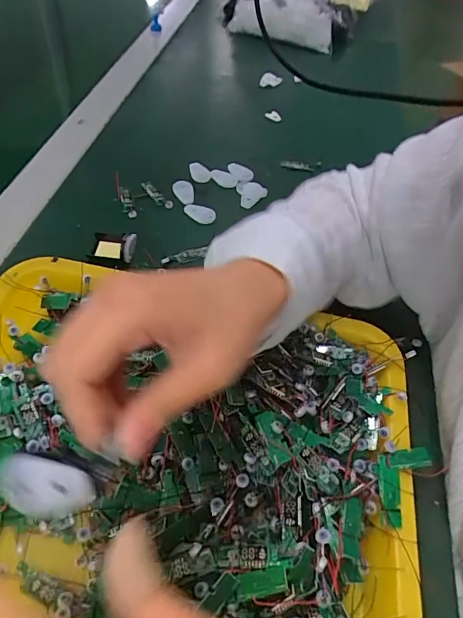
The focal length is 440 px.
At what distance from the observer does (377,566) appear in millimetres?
259

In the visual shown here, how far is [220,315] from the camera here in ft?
0.620

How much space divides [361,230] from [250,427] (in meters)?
0.160

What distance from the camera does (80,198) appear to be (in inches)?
18.03

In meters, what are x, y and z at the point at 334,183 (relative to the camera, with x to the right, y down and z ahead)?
(0.080, -0.098, 0.345)

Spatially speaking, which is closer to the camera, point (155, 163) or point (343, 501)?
point (343, 501)

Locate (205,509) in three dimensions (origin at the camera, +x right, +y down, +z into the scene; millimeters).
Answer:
(-16, 124, 271)

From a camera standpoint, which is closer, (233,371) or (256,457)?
(233,371)

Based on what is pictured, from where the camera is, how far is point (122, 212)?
471 mm

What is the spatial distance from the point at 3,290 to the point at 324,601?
310 millimetres

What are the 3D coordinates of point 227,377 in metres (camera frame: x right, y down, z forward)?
(-0.002, 0.030, 0.190)

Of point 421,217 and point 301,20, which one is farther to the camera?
point 301,20

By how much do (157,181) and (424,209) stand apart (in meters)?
0.568

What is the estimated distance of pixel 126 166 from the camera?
699 mm

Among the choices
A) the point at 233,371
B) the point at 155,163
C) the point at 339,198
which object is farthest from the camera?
the point at 155,163

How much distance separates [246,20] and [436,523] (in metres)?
0.845

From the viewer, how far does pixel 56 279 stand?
1.225 feet

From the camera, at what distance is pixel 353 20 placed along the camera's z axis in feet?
2.722

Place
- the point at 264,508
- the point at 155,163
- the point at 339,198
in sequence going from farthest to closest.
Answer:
the point at 155,163, the point at 339,198, the point at 264,508

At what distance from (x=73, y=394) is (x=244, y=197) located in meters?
0.381

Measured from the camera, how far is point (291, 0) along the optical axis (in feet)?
2.446

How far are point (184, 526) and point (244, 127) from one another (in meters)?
0.677

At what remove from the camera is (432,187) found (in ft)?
0.916
